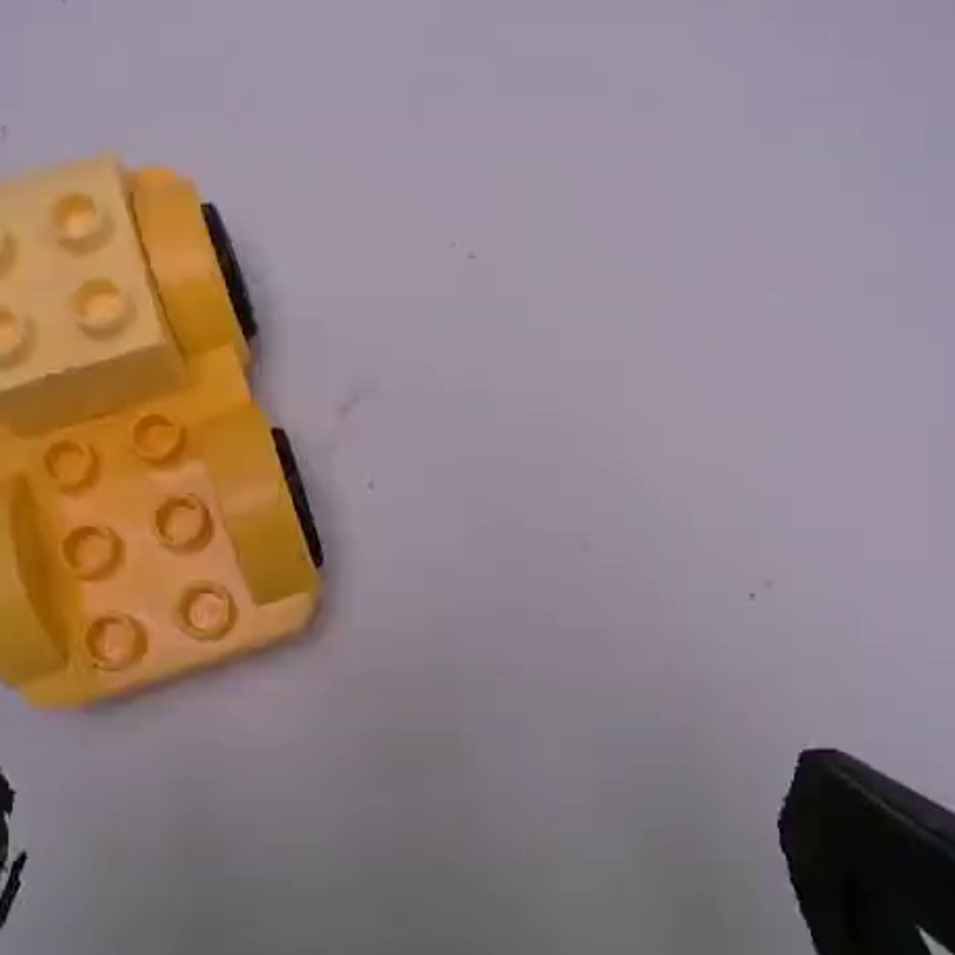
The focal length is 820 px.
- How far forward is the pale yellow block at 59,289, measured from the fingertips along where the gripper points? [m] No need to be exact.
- approx. 0.06 m
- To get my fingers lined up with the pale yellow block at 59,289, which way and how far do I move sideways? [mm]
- 55 mm left
